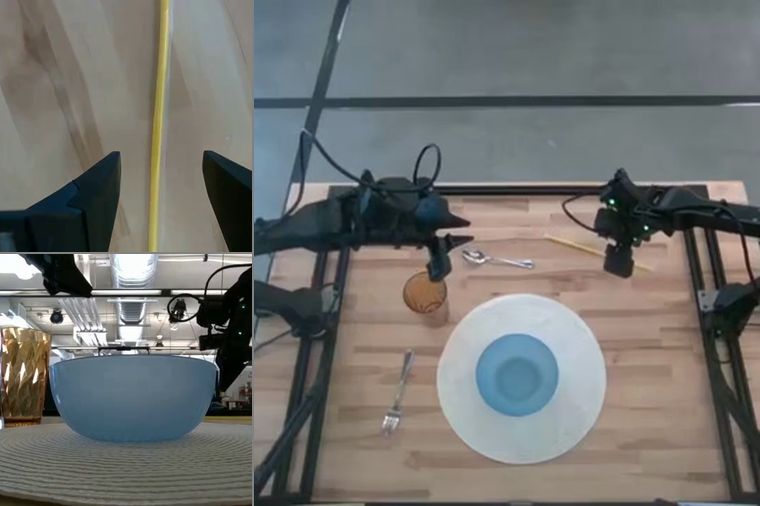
Along the approach vector, what's the offset from the TCP to the yellow chopstick @ (161, 105)? A rough figure will do.
Along where the gripper points, the separation between its tips and the yellow chopstick @ (161, 105) is 7 cm.
